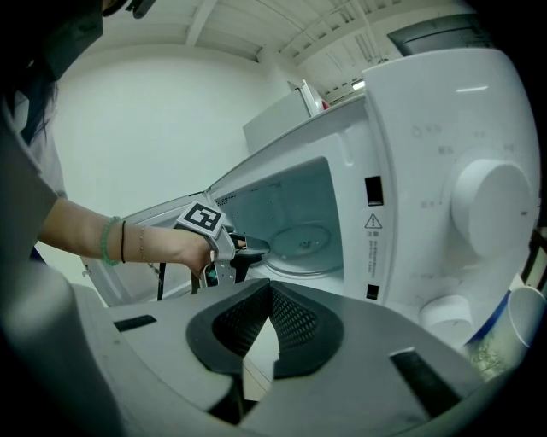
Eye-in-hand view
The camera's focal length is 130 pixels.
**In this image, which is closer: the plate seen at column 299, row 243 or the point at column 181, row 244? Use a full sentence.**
Between the point at column 181, row 244 and the plate seen at column 299, row 243, the nearer to the camera turns out to be the point at column 181, row 244.

